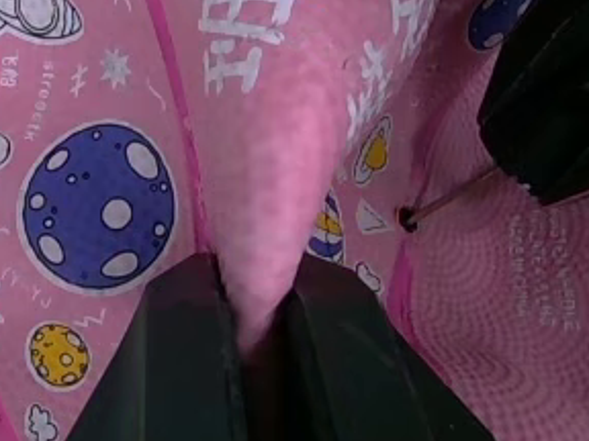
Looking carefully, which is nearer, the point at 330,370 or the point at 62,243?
the point at 330,370

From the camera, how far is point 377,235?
0.558 feet

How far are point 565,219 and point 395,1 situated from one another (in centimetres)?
8.4

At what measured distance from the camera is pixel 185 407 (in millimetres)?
65

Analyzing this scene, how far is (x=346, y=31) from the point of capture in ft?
0.285

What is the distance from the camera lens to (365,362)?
7.1 centimetres

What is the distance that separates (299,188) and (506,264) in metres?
0.095

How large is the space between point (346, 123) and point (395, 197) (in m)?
0.089

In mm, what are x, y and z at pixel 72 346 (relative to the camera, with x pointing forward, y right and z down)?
(113, -32, 18)

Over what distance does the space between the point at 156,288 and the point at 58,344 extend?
1.70 inches

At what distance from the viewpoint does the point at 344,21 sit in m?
0.087

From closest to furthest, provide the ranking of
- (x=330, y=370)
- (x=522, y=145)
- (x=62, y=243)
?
1. (x=330, y=370)
2. (x=62, y=243)
3. (x=522, y=145)

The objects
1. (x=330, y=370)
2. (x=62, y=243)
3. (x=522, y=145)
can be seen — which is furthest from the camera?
(x=522, y=145)

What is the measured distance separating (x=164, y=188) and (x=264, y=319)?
0.122 feet

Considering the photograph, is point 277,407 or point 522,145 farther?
point 522,145

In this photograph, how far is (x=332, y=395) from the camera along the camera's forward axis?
68 millimetres

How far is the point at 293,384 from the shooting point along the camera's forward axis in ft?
0.241

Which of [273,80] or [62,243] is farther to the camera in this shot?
[62,243]

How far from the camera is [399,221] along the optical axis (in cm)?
17.5

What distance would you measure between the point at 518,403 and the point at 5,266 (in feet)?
0.289

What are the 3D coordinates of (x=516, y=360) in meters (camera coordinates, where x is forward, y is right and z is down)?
(0.152, 0.039, 0.025)

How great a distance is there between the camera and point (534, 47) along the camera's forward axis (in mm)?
145

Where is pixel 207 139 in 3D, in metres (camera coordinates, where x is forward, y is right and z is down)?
(0.083, -0.009, -0.008)
